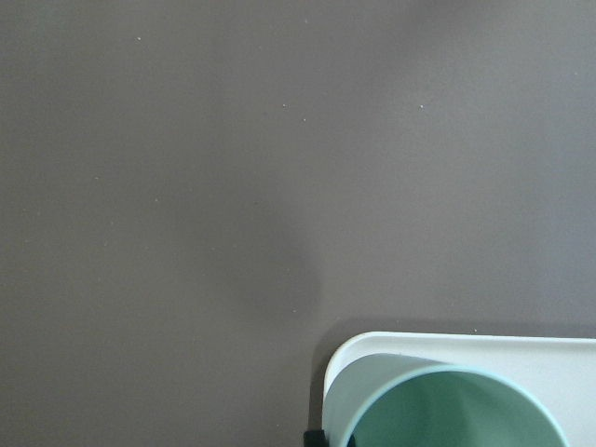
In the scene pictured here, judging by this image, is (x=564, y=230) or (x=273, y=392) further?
(x=564, y=230)

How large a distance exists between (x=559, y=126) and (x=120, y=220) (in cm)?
32.5

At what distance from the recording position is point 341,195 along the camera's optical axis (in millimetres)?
303

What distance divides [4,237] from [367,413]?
24.6cm

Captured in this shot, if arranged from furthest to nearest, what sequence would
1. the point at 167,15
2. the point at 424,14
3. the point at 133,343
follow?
the point at 424,14, the point at 167,15, the point at 133,343

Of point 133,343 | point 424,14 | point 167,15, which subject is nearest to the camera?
point 133,343

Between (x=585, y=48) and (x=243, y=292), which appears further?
(x=585, y=48)

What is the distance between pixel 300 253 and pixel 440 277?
0.332 feet

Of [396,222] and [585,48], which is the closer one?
[396,222]

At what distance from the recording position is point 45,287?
0.905 ft

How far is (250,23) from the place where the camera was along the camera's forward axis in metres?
0.31

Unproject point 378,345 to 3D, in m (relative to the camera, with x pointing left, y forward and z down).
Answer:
(-0.054, 0.293, 0.080)

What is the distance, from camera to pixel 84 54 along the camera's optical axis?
292mm

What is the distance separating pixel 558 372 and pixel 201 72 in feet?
1.08

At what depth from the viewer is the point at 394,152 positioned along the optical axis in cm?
31.1

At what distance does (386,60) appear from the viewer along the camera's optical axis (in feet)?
1.04

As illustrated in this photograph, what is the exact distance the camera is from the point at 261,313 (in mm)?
290

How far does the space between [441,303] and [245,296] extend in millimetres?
137

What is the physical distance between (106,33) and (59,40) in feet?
0.10

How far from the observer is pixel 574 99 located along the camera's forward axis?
0.33m

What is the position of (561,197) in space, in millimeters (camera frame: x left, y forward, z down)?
(-196, 322, -21)

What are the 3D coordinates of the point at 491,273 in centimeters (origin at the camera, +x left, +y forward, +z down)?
(-13.8, 31.0, 3.4)

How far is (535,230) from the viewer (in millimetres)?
317
